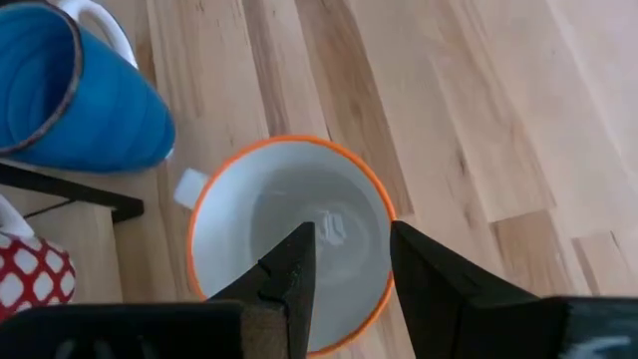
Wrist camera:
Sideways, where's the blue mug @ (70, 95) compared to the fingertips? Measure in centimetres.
left 13.8 centimetres
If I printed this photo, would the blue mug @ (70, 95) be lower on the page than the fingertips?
no
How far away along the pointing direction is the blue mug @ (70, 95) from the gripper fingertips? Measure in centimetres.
6.9 centimetres
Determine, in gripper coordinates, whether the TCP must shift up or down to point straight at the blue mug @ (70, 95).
up
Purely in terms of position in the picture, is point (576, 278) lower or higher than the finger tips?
lower
